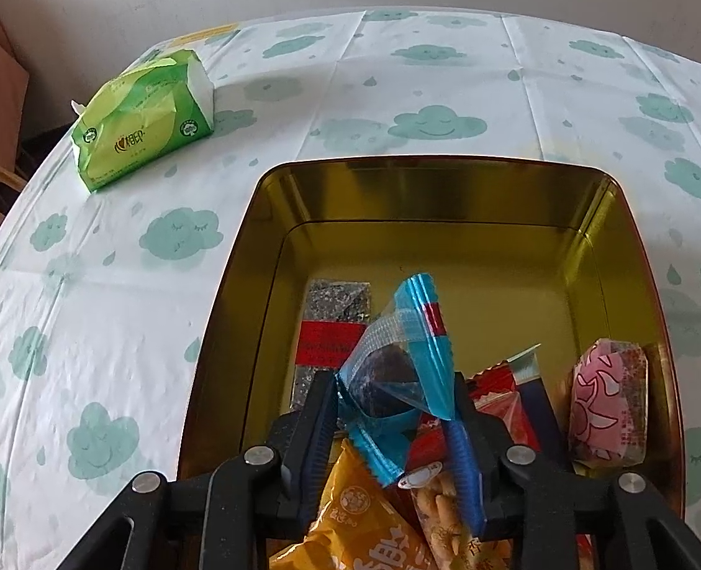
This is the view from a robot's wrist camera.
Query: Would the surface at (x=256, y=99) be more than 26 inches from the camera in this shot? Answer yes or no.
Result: No.
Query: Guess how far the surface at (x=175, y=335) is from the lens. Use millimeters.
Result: 202 millimeters.
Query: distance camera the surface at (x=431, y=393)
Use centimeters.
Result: 9.4 centimeters.
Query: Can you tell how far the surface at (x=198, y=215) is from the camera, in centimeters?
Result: 24.6 centimeters.
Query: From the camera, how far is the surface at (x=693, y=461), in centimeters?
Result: 11.5 centimeters.
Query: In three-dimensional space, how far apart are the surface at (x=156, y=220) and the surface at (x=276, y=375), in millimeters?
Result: 157 millimeters.
